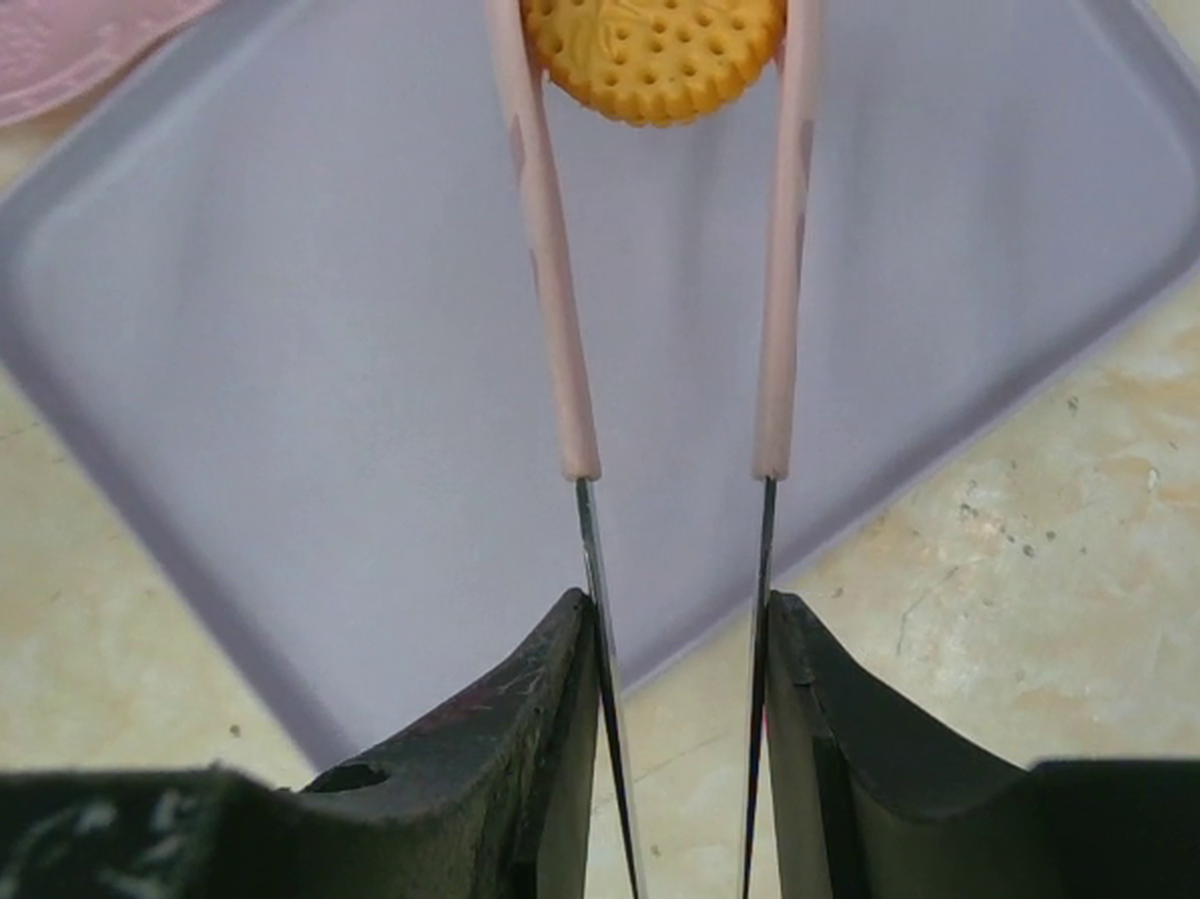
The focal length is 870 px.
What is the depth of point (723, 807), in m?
0.257
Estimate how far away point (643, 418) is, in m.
0.248
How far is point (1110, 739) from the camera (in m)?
0.247
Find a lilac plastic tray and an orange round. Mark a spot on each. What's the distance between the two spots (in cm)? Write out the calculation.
Lilac plastic tray: at (249, 281), depth ≈ 25.1 cm
Orange round: at (653, 61), depth ≈ 14.6 cm
Gap in the image plane ≈ 12.6 cm
Depth gap = 25.1 - 14.6 = 10.5 cm
Total distance = √(gap in the image plane² + depth gap²) = √(12.6² + 10.5²) = 16.4 cm
